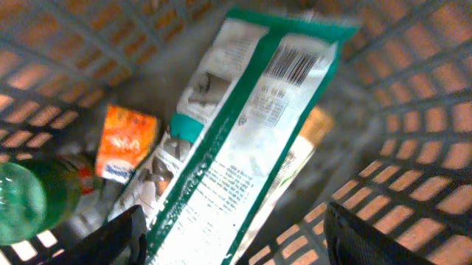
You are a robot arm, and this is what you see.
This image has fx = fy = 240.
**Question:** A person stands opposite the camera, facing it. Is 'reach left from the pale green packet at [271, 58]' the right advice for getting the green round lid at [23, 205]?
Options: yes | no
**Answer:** no

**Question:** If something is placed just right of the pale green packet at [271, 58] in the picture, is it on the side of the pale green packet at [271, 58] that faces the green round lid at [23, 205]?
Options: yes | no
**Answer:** no

